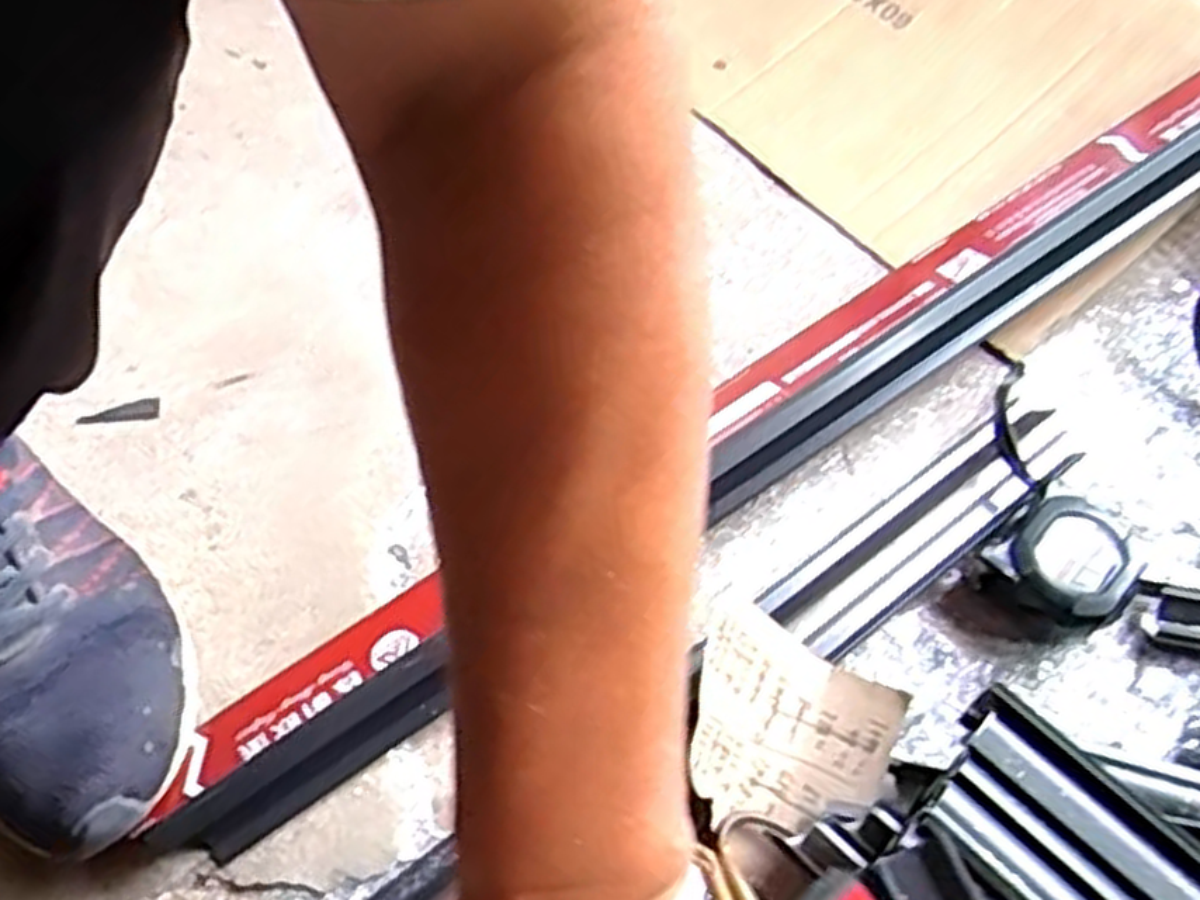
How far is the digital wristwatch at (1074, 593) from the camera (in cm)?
52.2
